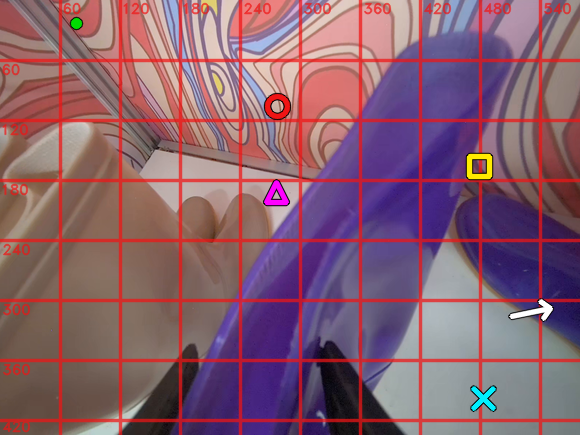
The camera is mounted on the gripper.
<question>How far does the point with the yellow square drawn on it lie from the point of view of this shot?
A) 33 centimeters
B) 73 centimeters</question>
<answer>A) 33 centimeters</answer>
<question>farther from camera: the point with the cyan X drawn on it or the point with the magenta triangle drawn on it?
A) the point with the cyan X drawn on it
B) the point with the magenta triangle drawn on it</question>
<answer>B) the point with the magenta triangle drawn on it</answer>
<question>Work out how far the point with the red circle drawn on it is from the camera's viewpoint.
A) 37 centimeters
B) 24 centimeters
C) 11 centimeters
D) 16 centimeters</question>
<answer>A) 37 centimeters</answer>
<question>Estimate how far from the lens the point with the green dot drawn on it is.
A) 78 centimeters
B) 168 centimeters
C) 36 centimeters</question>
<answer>C) 36 centimeters</answer>
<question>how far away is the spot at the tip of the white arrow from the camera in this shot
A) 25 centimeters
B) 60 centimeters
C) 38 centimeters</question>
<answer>A) 25 centimeters</answer>
